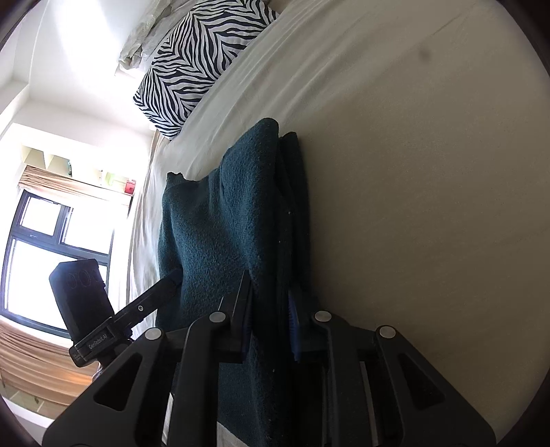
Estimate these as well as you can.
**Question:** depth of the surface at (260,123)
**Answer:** 15.5 cm

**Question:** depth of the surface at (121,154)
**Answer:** 166.9 cm

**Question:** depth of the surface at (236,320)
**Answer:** 7.8 cm

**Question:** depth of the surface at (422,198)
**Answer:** 8.8 cm

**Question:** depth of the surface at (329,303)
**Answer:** 11.7 cm

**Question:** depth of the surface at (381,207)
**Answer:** 10.6 cm

